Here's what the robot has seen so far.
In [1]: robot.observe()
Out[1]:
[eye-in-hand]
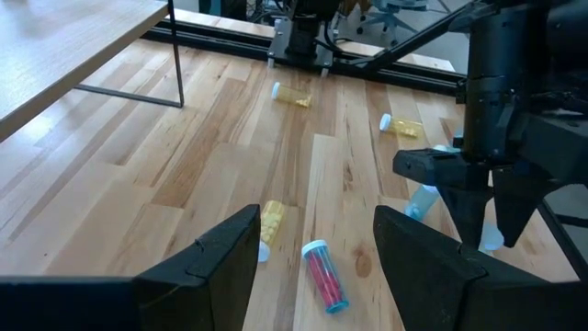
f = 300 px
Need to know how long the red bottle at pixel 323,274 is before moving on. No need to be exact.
I'd guess 65 millimetres.

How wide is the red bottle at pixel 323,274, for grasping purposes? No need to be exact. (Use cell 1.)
About 22 millimetres across.

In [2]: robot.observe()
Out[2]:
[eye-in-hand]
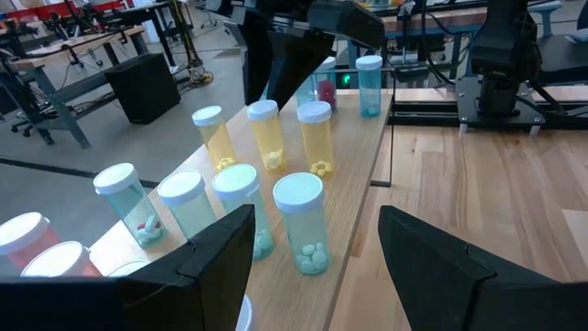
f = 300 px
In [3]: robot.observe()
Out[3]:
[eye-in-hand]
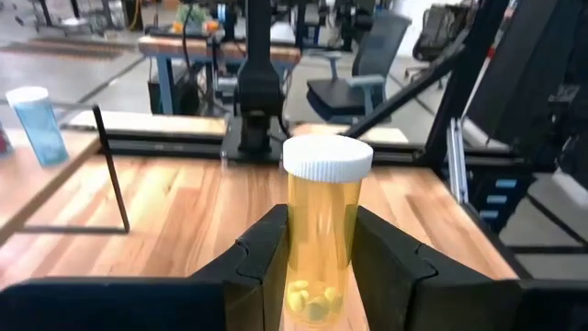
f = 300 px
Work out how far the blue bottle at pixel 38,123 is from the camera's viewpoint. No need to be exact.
The depth is 248 millimetres.

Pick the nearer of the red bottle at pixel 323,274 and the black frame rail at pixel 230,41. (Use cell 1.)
Going with the red bottle.

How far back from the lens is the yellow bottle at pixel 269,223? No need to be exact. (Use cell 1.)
It's 321 millimetres away.

